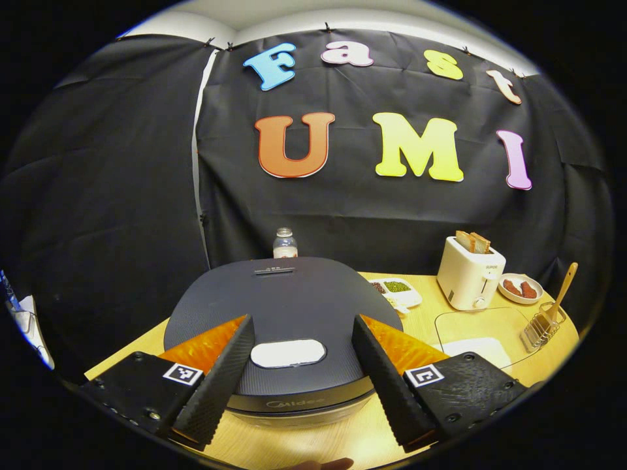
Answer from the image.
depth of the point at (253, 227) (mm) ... 755
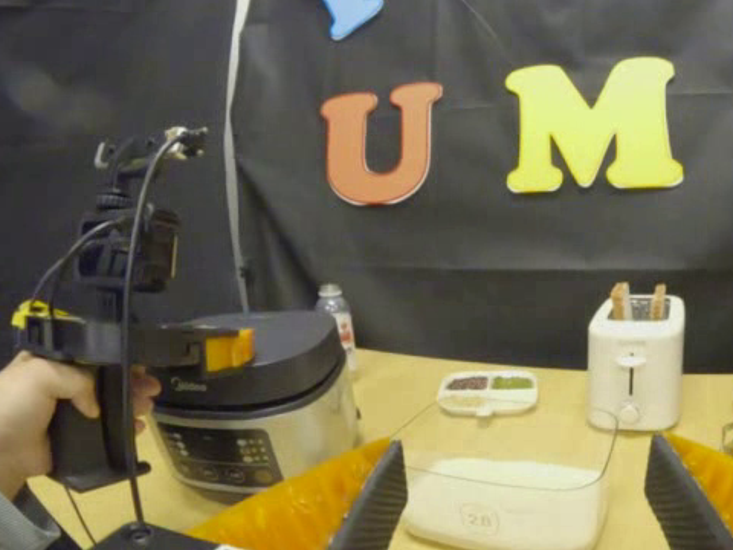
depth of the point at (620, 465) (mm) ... 490
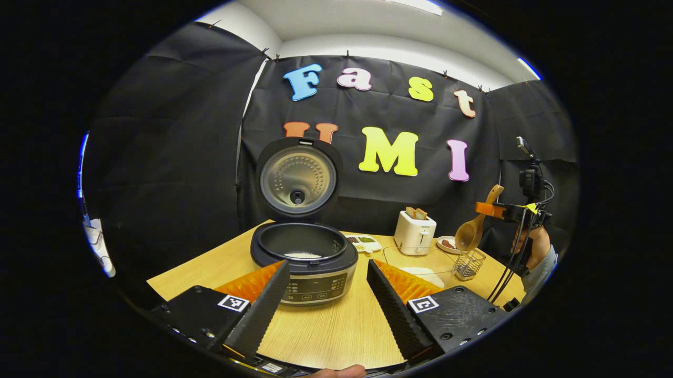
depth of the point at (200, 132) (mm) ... 558
